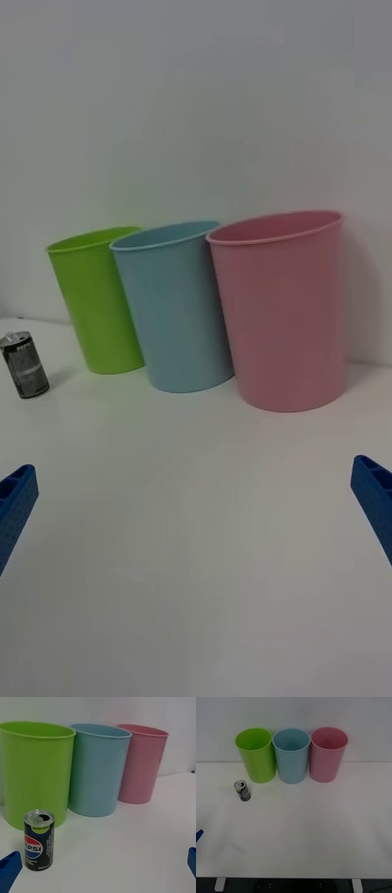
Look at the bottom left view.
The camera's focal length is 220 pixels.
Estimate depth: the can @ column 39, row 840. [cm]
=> 37.9 cm
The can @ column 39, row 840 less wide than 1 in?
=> No
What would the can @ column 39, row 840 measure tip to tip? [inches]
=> 4.4 in
